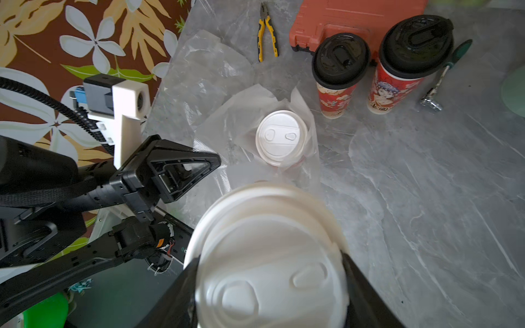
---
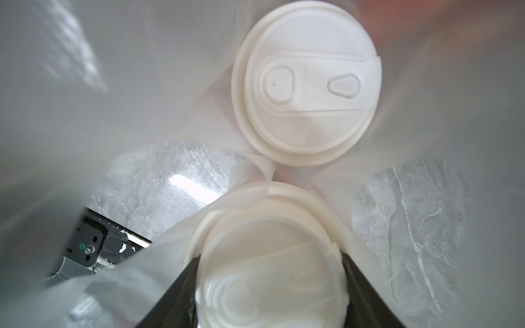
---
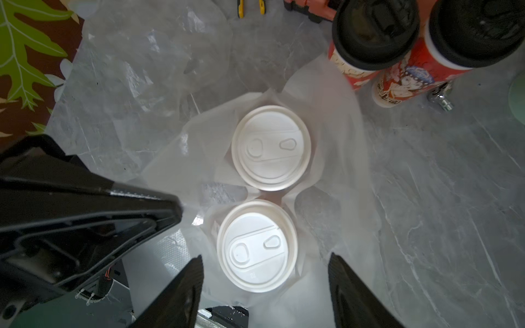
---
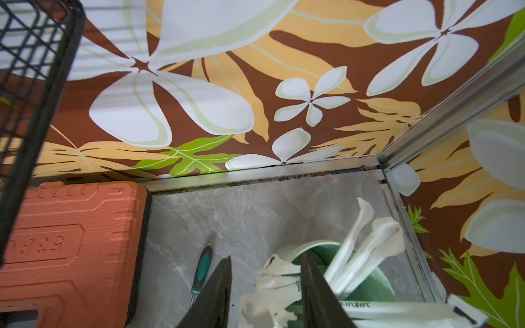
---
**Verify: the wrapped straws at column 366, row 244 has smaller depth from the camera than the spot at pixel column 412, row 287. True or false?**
True.

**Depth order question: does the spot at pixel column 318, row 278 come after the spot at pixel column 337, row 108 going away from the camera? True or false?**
False.

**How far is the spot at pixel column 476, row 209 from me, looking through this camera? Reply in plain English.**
0.260 m.

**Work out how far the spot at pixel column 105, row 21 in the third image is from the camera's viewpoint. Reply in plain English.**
Close to 0.419 m.

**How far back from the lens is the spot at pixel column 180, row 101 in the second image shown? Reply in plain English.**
Looks like 0.280 m.

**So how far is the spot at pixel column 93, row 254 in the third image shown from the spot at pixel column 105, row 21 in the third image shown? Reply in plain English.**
Best guess: 0.532 m.

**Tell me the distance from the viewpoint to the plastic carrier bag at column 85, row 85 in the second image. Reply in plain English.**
I'd say 0.281 m.

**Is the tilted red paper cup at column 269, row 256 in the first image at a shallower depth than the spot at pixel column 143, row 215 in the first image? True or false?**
True.

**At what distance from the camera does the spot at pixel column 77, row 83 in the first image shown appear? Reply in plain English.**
I'd say 0.494 m.

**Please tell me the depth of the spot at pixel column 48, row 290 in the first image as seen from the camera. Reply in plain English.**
Close to 0.330 m.

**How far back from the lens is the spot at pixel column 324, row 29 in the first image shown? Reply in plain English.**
That's 0.440 m.

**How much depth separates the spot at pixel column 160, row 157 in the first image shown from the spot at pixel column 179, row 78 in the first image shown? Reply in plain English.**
0.379 m.

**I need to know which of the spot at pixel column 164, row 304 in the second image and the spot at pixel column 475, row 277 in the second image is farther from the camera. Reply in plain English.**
The spot at pixel column 475, row 277 in the second image sits farther back.

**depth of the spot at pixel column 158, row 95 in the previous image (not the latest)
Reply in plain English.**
Depth: 0.405 m.

